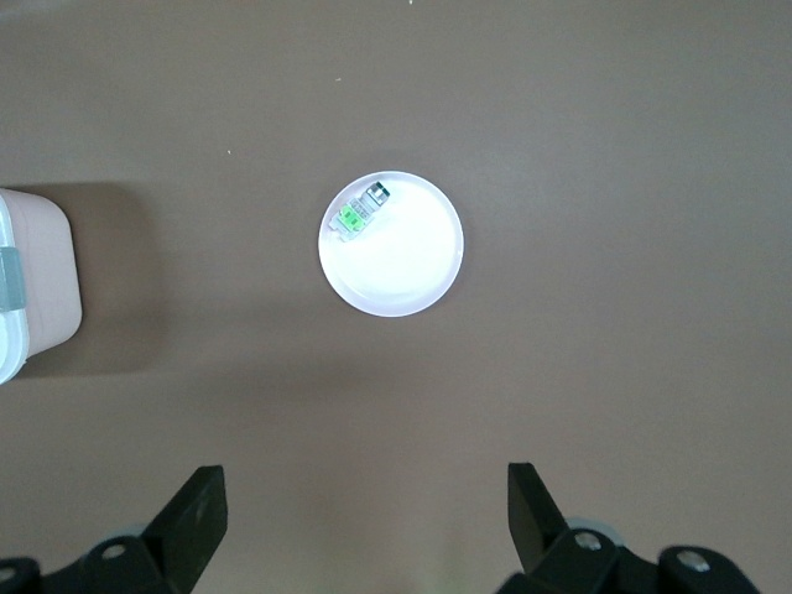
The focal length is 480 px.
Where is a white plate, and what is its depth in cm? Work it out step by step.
Location: (402, 260)
Opposite edges: (359, 180), (423, 308)
Size in the image = √((423 - 359)² + (308 - 180)²) = 143 px
Physical size ≈ 18.3 cm
Distance = focal length × physical size / size in the image = 480 × 18.3 / 143 = 61.4 cm
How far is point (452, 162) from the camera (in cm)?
61.0
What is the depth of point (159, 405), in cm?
65.8
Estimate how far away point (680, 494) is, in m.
0.666
